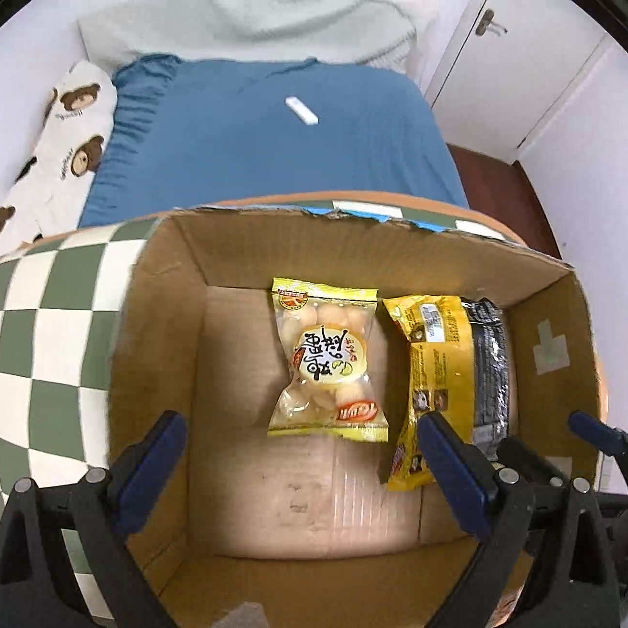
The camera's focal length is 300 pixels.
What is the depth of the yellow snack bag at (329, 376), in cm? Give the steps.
Real size ≈ 11.3 cm
Edges: (328, 431), (332, 286)
Size in pixels = √((332 − 328)² + (431 − 286)²) = 145 px
Depth = focal length × real size / size in pixels = 300 × 11.3 / 145 = 23.4 cm
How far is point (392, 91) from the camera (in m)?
0.873
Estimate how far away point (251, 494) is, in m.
0.207
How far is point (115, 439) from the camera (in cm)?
12.4
